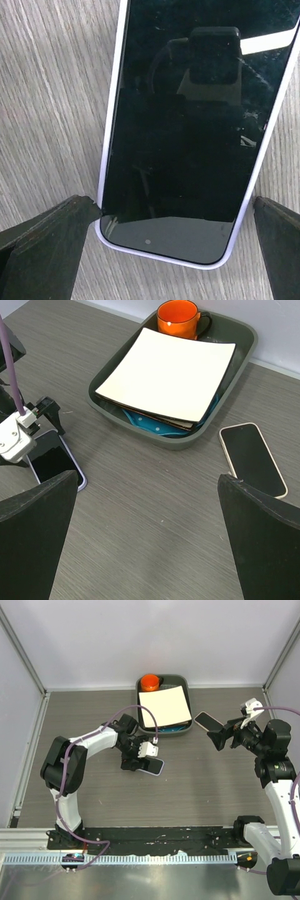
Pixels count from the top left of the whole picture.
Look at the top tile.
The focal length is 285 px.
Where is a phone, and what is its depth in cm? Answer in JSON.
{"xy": [192, 123], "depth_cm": 13.2}
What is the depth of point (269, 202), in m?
0.135
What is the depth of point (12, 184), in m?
0.161
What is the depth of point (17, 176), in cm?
15.9
